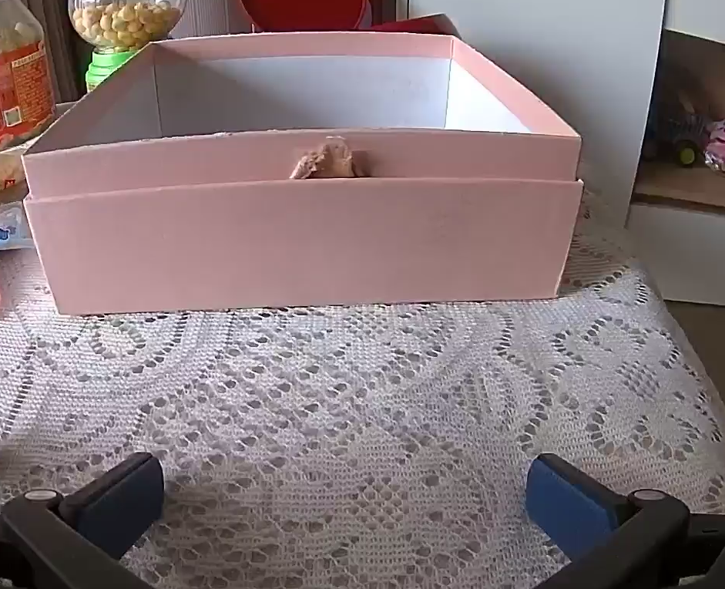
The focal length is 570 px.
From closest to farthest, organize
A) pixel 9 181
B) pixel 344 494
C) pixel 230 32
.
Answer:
pixel 344 494 < pixel 9 181 < pixel 230 32

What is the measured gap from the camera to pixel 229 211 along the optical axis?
0.189m

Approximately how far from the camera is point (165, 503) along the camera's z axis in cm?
14.2

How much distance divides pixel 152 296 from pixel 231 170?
0.059 m

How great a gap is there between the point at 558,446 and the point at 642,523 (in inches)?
3.33

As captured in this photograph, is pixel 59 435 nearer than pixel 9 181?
Yes

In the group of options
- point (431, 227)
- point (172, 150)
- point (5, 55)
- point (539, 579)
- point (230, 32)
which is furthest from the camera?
point (230, 32)

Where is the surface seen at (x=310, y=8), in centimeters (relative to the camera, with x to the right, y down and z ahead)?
(-7.0, -40.7, 74.8)

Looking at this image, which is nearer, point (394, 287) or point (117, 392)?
point (117, 392)

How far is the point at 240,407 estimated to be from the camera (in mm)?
173

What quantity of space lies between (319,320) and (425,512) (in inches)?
3.42

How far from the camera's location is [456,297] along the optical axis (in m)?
0.217

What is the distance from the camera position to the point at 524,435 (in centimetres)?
16.3

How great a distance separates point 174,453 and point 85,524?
74 mm

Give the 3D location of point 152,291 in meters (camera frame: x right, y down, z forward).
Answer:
(-0.078, -0.002, 0.204)

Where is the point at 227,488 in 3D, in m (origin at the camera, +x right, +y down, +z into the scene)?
(-0.037, 0.053, 0.148)

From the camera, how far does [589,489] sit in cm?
10.2

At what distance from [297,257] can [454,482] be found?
95 mm

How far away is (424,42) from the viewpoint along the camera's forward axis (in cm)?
33.3

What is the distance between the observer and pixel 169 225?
0.189m

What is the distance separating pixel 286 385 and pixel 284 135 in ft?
0.260

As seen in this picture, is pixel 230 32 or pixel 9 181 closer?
pixel 9 181

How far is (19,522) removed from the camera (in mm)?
70
